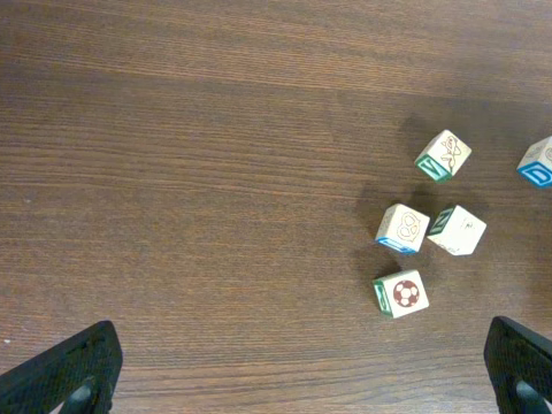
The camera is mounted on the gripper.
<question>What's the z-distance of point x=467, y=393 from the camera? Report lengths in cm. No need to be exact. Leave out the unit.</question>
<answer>30</answer>
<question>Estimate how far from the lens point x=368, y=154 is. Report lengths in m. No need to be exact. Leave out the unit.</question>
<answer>0.34</answer>
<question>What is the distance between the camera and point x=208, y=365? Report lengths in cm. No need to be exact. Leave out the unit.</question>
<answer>30</answer>
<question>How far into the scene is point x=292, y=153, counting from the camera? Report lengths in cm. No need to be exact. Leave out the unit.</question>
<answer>34</answer>
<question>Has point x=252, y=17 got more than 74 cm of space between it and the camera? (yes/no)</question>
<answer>no</answer>
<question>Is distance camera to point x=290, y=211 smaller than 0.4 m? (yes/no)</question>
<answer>yes</answer>
